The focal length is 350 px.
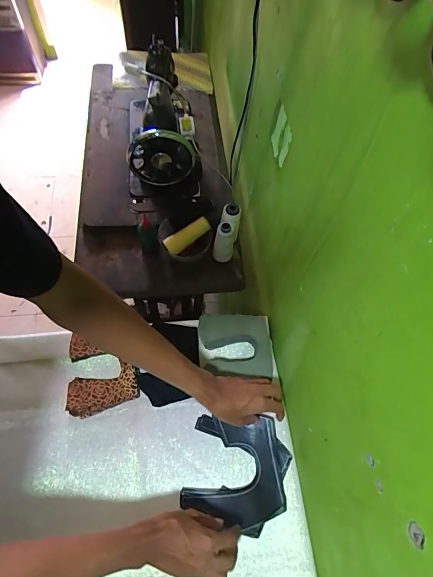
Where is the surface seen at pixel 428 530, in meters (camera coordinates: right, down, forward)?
(0.182, 0.208, 0.299)

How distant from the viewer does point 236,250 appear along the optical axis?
0.843m

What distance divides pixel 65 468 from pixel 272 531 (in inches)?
14.70

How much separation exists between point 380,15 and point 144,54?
3.091 ft

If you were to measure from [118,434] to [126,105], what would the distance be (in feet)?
2.886

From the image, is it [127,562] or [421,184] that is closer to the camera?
[421,184]

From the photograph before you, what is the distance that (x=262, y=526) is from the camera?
58.1 cm

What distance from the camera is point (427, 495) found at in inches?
11.71

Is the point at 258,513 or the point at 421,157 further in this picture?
the point at 258,513

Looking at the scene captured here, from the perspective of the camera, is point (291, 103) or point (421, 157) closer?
point (421, 157)

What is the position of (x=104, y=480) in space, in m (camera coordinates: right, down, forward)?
(-0.197, 0.335, 0.609)

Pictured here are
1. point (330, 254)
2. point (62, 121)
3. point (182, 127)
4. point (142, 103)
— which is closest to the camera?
point (330, 254)

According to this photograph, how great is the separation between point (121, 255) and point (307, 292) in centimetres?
45.5

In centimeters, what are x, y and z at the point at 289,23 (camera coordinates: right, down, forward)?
(11.7, -42.5, 55.7)

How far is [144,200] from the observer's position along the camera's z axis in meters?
0.854

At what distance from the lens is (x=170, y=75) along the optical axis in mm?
824

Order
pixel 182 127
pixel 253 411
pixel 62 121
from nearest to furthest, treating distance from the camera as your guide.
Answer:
pixel 253 411
pixel 182 127
pixel 62 121

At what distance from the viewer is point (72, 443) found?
629 mm

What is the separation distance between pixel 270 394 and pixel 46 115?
7.084 feet

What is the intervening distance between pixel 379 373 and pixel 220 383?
0.274 m

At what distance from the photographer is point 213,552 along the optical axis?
1.558 ft

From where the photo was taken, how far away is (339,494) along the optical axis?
46.7cm

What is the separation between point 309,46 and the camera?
49.2 centimetres
